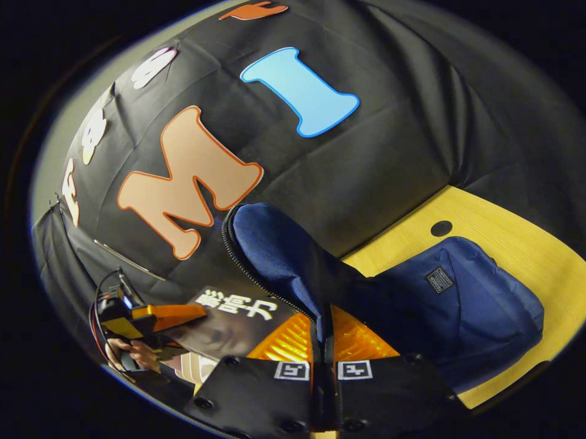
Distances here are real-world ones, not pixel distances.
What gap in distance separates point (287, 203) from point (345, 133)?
0.738 ft

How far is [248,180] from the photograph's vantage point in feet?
1.392

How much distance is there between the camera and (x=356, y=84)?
1.097ft

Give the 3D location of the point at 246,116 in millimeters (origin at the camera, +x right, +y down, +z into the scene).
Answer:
(-114, -259, 375)

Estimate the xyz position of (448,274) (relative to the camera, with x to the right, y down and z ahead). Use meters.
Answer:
(0.233, 0.095, 0.217)

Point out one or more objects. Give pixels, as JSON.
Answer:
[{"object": "schoolbag", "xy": [470, 304]}]

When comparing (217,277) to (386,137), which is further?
(217,277)

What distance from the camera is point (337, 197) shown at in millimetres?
443

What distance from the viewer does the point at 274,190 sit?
436 millimetres

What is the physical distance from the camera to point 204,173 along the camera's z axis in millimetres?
412

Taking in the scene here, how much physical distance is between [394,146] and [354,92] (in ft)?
0.578

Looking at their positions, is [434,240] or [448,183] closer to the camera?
[434,240]

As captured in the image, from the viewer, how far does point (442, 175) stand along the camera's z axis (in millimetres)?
415

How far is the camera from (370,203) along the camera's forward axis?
45.1cm

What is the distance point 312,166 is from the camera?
1.365 ft

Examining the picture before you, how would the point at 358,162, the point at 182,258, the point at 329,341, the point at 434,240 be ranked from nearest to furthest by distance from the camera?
the point at 329,341, the point at 434,240, the point at 358,162, the point at 182,258

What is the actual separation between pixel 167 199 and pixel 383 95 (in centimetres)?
60.1
